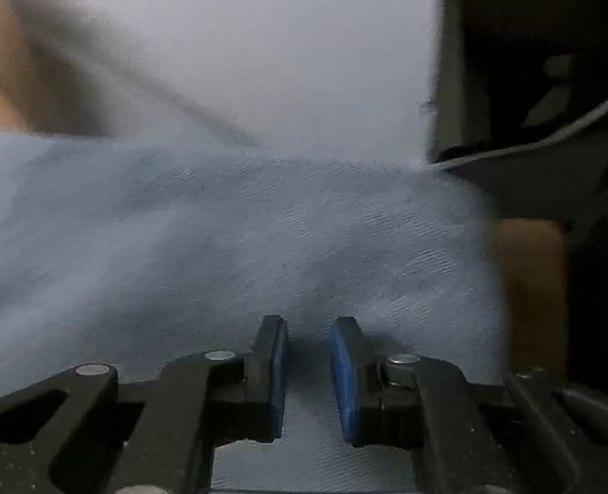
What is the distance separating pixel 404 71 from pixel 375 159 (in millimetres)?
55

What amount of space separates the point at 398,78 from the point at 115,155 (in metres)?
0.139

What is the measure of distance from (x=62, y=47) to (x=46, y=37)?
12 mm

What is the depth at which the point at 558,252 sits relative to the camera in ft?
0.743

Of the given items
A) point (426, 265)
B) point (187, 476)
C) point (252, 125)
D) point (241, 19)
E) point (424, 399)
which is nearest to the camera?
point (187, 476)

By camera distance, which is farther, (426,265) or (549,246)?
(549,246)

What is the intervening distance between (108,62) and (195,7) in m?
0.065

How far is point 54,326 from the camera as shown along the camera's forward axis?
0.505ft

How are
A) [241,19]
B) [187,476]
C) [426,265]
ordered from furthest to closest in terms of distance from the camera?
[241,19]
[426,265]
[187,476]

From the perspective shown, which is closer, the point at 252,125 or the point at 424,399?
the point at 424,399

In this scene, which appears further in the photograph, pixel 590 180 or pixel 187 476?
pixel 590 180

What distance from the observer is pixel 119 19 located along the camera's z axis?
266 millimetres

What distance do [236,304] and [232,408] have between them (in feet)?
0.203

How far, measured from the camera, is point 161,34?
0.268m

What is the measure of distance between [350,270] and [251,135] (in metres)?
0.170

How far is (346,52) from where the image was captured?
25.4 cm

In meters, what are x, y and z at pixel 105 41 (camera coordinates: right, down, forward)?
(-0.103, -0.104, 0.278)

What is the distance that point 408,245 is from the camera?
15.4cm

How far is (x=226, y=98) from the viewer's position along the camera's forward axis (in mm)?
289

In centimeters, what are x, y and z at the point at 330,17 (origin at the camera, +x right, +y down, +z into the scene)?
(1.1, -9.9, 24.3)

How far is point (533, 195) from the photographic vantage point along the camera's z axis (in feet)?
0.865

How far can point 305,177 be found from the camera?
0.545 ft

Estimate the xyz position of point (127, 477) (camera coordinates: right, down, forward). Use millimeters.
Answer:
(-20, 27, 61)
